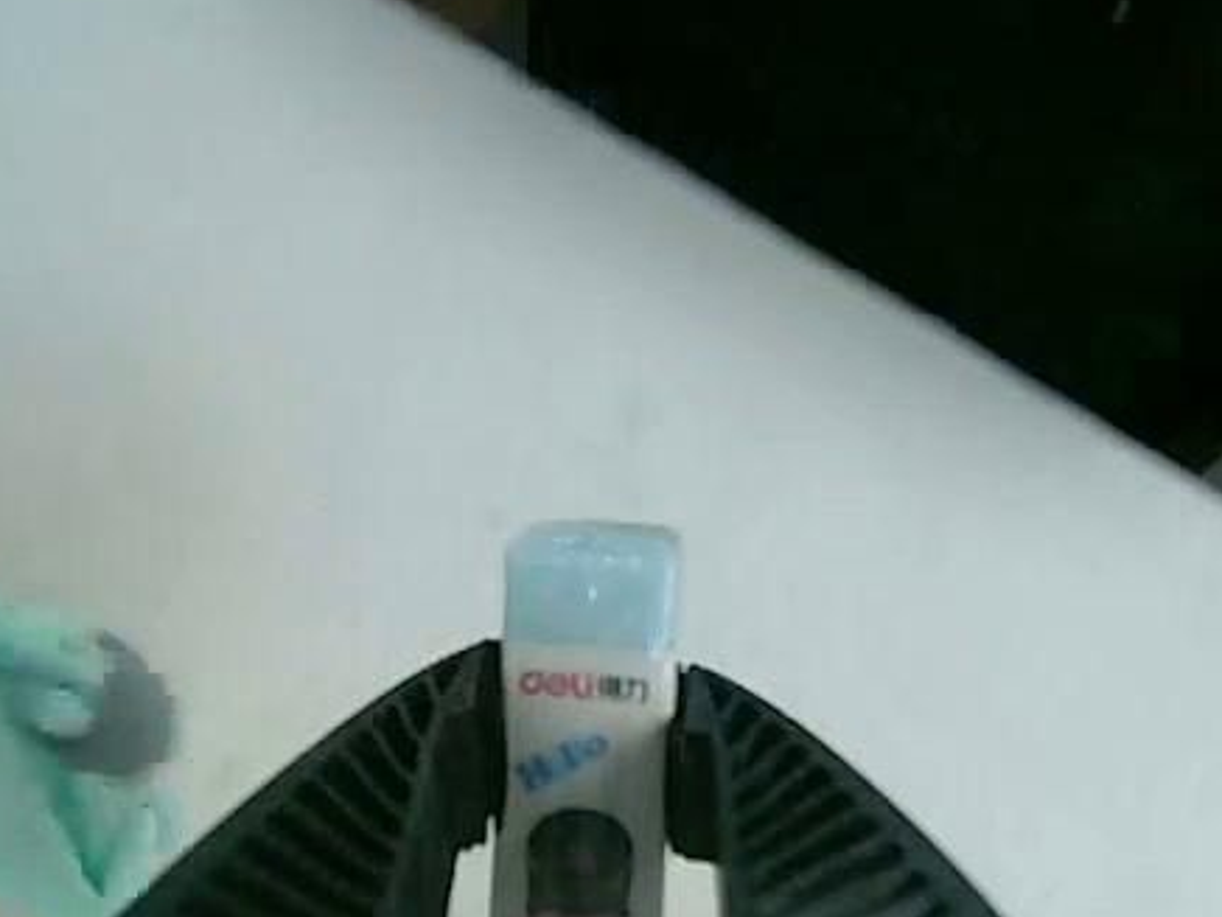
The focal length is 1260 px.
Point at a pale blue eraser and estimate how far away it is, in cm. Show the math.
Pixel: (587, 789)
Endpoints: (496, 842), (661, 849)
Span in pixels = sqrt((661 - 496)^2 + (849 - 842)^2) = 165 px
Physical span: about 1.7 cm
Distance from the camera = focal length * physical span / span in pixels = 1260 * 1.7 / 165 = 13.0 cm
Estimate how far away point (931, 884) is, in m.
0.097
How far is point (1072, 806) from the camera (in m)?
0.382
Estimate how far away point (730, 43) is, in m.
0.586
